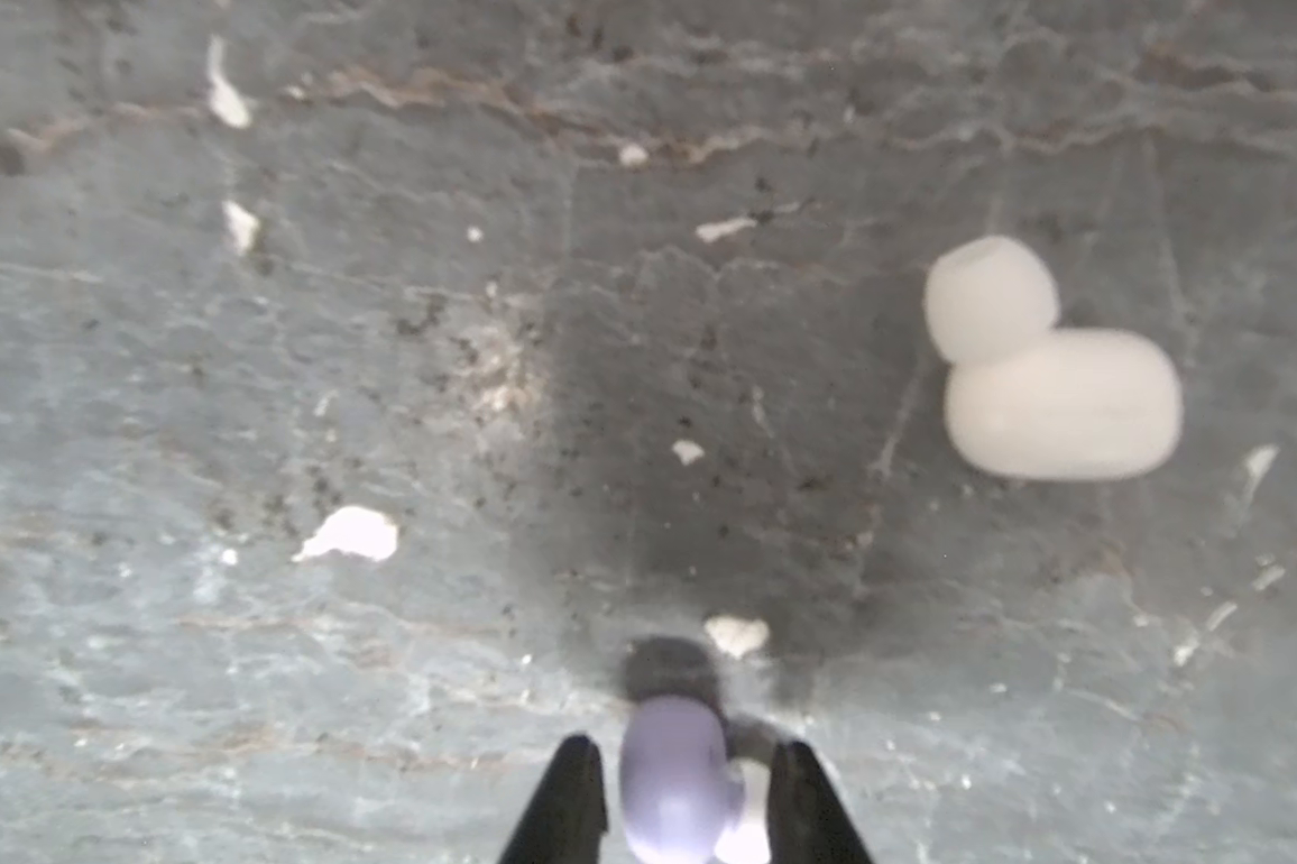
if the fingers only open to 9 mm, is the white two-lobed plastic earbud at pixel (1059, 402) narrow enough for them? Return a boolean. false
What is the camera-frame offset (left/right, up/down, forward/back) of the lavender earbud at pixel (678, 784) relative to the white two-lobed plastic earbud at pixel (1059, 402)? (in millimeters) left: 36, down: 47 and forward: 24
